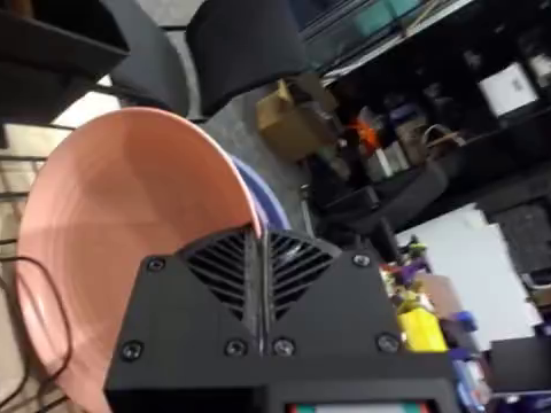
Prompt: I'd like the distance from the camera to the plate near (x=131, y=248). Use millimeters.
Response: The plate near (x=131, y=248) sits about 236 millimeters away.

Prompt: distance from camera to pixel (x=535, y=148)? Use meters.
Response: About 2.815 meters.

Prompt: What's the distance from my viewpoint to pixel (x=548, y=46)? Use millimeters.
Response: Looks like 2651 millimeters.

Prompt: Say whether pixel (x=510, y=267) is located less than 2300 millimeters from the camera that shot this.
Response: No.

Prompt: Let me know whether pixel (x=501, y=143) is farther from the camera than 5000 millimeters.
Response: No.

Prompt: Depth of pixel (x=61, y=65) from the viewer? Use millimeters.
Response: Roughly 253 millimeters from the viewpoint.

